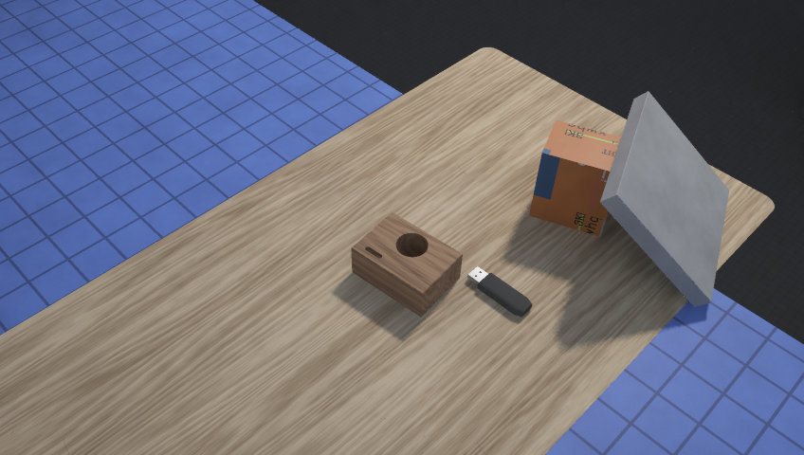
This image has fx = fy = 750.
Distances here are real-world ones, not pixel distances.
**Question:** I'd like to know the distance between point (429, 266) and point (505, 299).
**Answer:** about 6.4 cm

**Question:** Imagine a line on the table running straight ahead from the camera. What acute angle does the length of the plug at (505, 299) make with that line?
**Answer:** about 48°

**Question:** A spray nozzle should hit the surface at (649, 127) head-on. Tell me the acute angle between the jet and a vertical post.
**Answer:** about 41°

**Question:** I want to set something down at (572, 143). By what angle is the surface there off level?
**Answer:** about 0°

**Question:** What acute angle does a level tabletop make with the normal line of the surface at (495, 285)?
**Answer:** about 89°

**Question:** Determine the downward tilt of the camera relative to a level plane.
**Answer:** about 47°

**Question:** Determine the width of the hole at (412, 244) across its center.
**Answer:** about 2.5 cm

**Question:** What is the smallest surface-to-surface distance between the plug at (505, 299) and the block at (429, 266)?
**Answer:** about 0.6 cm

